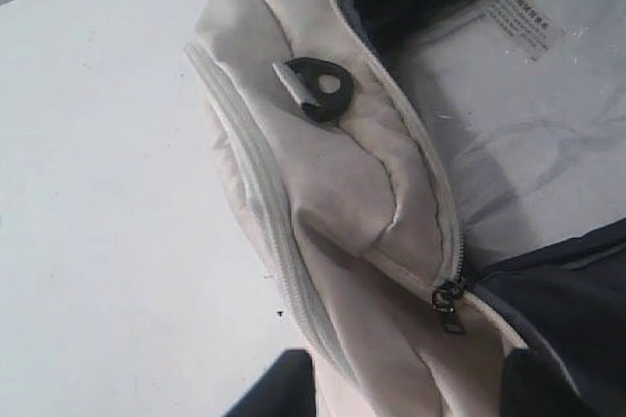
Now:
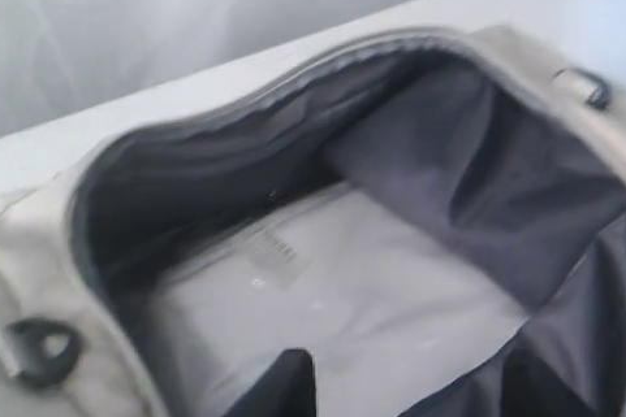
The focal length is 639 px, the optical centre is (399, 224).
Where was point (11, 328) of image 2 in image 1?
[289, 64]
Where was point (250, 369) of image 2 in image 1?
[498, 141]
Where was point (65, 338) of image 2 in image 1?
[337, 79]
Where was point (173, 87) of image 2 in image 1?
out of view
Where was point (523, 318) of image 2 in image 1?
out of view
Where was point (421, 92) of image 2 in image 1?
out of view
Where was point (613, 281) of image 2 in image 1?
out of view
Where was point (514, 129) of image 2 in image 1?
out of view
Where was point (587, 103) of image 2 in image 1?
out of view
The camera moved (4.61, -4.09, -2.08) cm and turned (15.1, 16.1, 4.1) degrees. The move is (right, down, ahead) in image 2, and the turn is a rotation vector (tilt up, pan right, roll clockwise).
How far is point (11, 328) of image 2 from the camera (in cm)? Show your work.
In image 1: (289, 64)
Lens distortion: small
Corrected for the turn = (289, 64) rotated by (-15.1, -16.1, -4.1) degrees = (89, 245)
Parallax in y = 245 - 328 = -83 px
Pixels from centre = 245 - 224 = 21 px
Depth = (focal length * move down - pixels from centre * move ahead) / parallax = (639 * (-4.09) - 21 * (-2.08)) / (-83) = (-2613.51 - (-43.68)) / (-83) = -2569.83 / (-83) = 31.0 cm
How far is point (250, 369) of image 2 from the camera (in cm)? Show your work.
In image 1: (498, 141)
Lens distortion: small
Corrected for the turn = (498, 141) rotated by (-15.1, -16.1, -4.1) degrees = (316, 311)
Parallax in x = 316 - 250 = 66 px
Pixels from centre = 316 - 399 = -83 px
Depth = (focal length * move right - pixels from centre * move ahead) / parallax = (639 * 4.61 - (-83) * (-2.08)) / 66 = (2945.79 - 172.64) / 66 = 2773.15 / 66 = 42.0 cm
